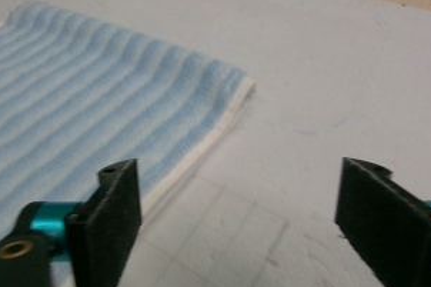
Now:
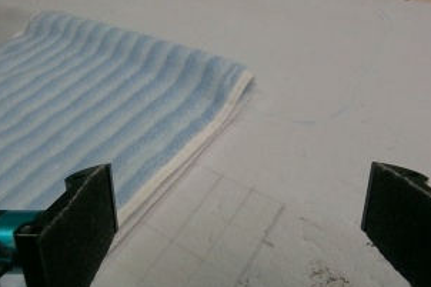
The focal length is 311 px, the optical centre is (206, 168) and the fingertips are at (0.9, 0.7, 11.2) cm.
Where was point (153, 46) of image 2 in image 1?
[148, 46]
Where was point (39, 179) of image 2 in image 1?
[28, 191]
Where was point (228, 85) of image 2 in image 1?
[228, 92]
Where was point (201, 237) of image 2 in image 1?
[204, 255]
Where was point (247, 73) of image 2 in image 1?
[248, 80]
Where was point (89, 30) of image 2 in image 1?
[77, 25]
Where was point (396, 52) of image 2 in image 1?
[394, 59]
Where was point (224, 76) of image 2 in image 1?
[224, 82]
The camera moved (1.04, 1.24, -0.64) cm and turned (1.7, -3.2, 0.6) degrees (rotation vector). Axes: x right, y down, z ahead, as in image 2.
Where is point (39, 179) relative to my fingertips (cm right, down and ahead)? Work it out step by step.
Match in image 1: (28, 191)
Lens distortion: small
With the camera's turn undone = (28, 191) rotated by (-1.7, 3.2, -0.6) degrees = (50, 201)
Shift in y = 201 - 179 = 22 px
Pixels from centre = 201 - 168 = 33 px
Depth = (focal length · move down - pixels from centre · move ahead) / shift = (311 · 1.24 - 33 · (-0.64)) / 22 = (385.64 - (-21.12)) / 22 = 406.76 / 22 = 18.5 cm
Right of the camera = (x - centre x) · depth / focal length = (39 - 206) · 18.5 / 311 = -9.9 cm
Down from the camera = (y - centre y) · depth / focal length = (179 - 168) · 18.5 / 311 = 0.7 cm
Offset = (right, down, depth) - fingertips = (-9.9, 0.7, 18.5) - (0.9, 0.7, 11.2) = (-10.8, 0.0, 7.3) cm
Is that point where the fingertips would close? no
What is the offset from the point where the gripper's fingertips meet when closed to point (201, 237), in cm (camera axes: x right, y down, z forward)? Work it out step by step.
Match in image 1: (204, 255)
Lens distortion: small
With the camera's turn undone = (204, 255) rotated by (-1.7, 3.2, -0.6) degrees = (222, 265)
Shift in y = 265 - 237 = 28 px
Pixels from centre = 265 - 168 = 97 px
Depth = (focal length · move down - pixels from centre · move ahead) / shift = (311 · 1.24 - 97 · (-0.64)) / 28 = (385.64 - (-62.08)) / 28 = 447.72 / 28 = 16.0 cm
Right of the camera = (x - centre x) · depth / focal length = (201 - 206) · 16.0 / 311 = -0.3 cm
Down from the camera = (y - centre y) · depth / focal length = (237 - 168) · 16.0 / 311 = 3.5 cm
Offset = (right, down, depth) - fingertips = (-0.3, 3.5, 16.0) - (0.9, 0.7, 11.2) = (-1.2, 2.8, 4.8) cm
Is that point where the fingertips would close? no
